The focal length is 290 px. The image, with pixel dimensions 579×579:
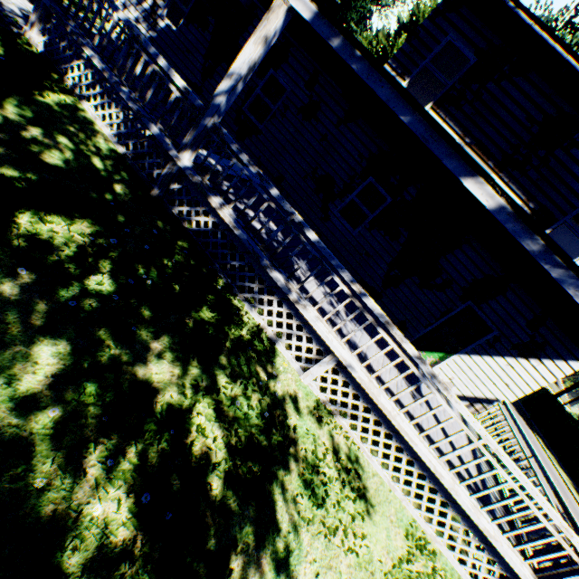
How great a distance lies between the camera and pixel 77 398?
2.87m

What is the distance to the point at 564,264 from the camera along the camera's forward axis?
3.88 meters

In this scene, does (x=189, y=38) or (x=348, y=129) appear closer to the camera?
(x=348, y=129)

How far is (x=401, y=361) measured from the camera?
25.4 ft

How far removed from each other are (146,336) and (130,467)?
158 centimetres

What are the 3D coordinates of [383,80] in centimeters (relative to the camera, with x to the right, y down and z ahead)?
(138, -307, 426)

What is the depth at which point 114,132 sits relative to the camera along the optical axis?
6.45 metres

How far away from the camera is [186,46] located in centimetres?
1070

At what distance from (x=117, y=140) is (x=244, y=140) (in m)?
5.08

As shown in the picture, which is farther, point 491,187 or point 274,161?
point 274,161

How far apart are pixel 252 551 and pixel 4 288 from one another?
384cm

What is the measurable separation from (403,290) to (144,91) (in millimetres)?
11373

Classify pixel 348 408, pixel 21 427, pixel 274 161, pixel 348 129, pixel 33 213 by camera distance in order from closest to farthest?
pixel 21 427 < pixel 33 213 < pixel 348 408 < pixel 348 129 < pixel 274 161

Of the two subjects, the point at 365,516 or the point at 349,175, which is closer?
the point at 365,516

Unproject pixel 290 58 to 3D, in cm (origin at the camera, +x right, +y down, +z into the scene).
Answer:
(4, -755, 945)

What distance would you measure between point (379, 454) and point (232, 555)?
3.50m

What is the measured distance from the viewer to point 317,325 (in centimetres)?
530

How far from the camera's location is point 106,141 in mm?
6336

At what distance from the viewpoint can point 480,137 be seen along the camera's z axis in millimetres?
8016

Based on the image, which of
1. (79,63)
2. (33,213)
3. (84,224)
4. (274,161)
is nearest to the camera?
(33,213)

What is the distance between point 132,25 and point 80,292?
18.7 feet

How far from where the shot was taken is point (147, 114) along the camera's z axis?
6004 millimetres

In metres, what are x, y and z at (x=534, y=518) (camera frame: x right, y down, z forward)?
(6.05, 5.67, 7.16)
